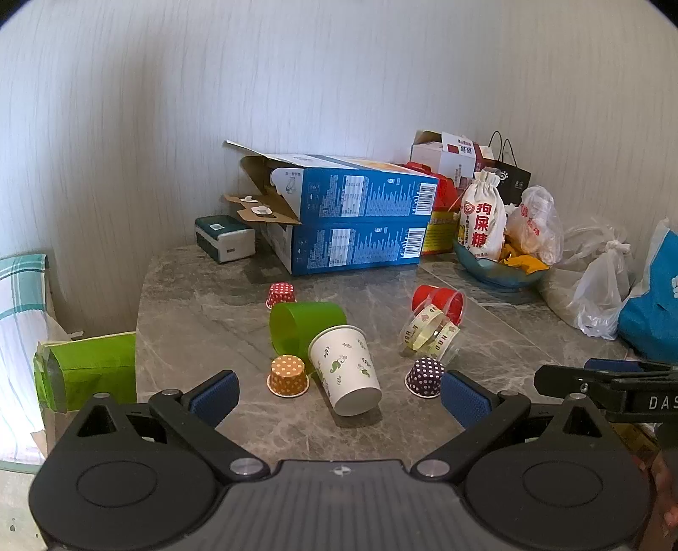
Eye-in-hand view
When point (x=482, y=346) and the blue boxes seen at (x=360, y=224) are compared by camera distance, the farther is the blue boxes seen at (x=360, y=224).
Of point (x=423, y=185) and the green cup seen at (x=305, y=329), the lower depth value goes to the green cup seen at (x=305, y=329).
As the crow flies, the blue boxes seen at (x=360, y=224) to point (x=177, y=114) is 48.3 cm.
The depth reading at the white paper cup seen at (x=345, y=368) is 32.0 cm.
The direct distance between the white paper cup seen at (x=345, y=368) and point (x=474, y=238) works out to 45.6 cm.
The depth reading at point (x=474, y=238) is 61.9 cm.
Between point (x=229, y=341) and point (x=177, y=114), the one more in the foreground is point (x=229, y=341).
